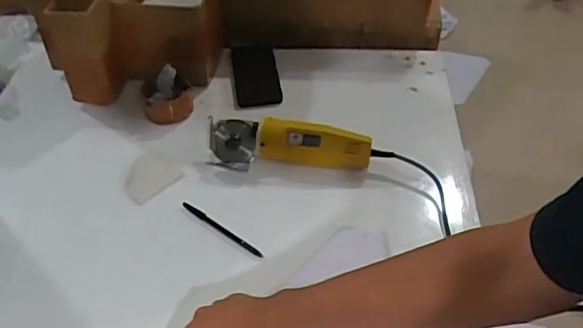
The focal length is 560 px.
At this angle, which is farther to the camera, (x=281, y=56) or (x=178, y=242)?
(x=281, y=56)

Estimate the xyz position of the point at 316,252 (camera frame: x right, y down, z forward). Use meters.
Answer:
(0.033, 0.117, 0.739)

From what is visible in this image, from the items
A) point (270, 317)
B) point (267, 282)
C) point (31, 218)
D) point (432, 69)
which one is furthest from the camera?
point (432, 69)

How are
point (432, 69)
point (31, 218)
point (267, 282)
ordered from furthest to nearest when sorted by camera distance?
point (432, 69), point (31, 218), point (267, 282)

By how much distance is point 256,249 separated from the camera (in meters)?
0.738

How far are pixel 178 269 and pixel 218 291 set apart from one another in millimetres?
66

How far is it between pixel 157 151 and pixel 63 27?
0.249m

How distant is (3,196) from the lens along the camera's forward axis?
824 millimetres

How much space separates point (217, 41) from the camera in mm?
1069

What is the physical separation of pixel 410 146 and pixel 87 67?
587 millimetres

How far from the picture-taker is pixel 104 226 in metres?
0.773

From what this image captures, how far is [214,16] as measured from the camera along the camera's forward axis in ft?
3.286

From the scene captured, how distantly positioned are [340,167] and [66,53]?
0.503 meters

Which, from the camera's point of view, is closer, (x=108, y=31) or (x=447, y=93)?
(x=108, y=31)

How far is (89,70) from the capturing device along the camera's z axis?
0.919 metres

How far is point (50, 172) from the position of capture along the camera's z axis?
0.866 m

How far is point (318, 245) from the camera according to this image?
2.458 feet

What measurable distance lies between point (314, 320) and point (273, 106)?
1.619ft

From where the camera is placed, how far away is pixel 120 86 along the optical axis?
0.941 meters

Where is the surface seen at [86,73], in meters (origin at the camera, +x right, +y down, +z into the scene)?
(-0.342, -0.150, 0.930)

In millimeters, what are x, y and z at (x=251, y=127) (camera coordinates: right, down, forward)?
(-60, -56, 847)

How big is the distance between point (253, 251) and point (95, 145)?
0.346 metres
